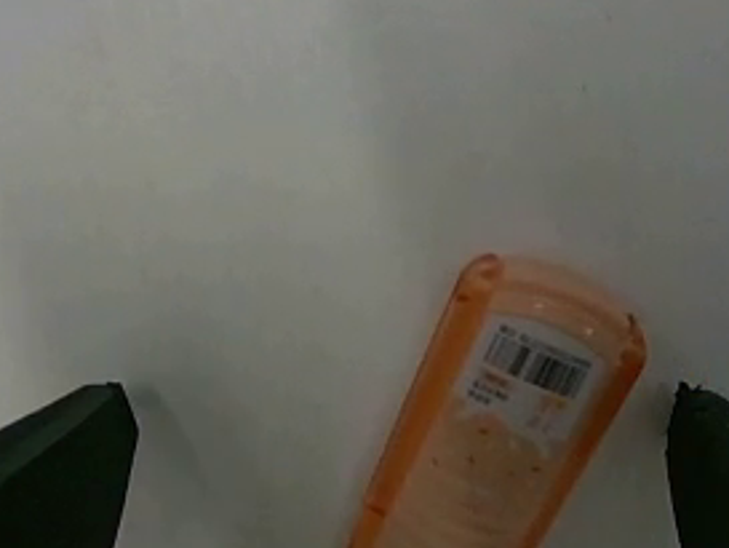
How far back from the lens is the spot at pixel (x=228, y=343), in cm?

15 cm

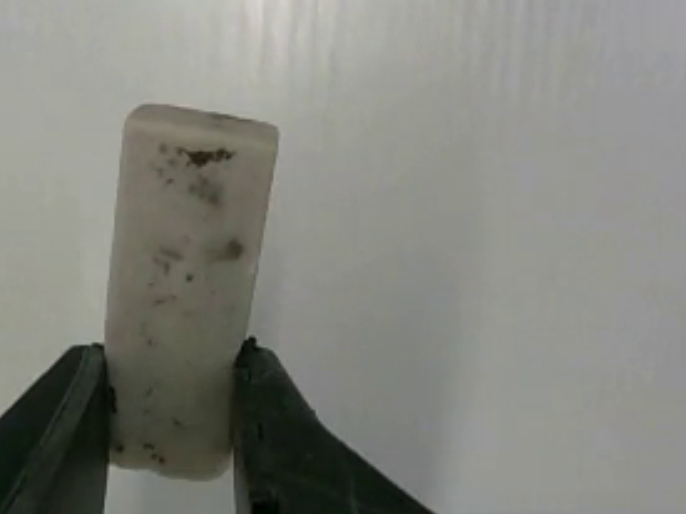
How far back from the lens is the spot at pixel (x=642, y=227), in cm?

23 cm

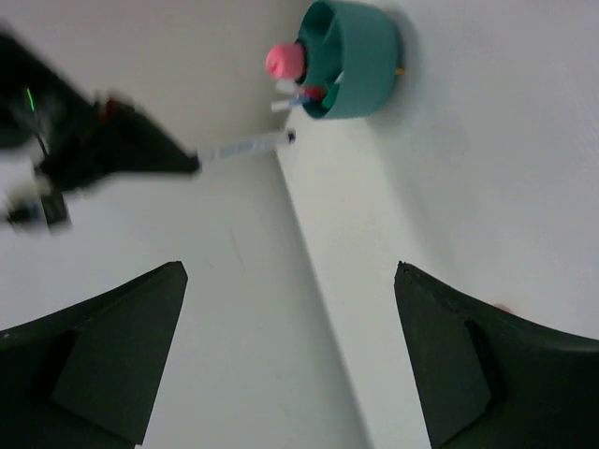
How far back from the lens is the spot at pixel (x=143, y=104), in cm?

83 cm

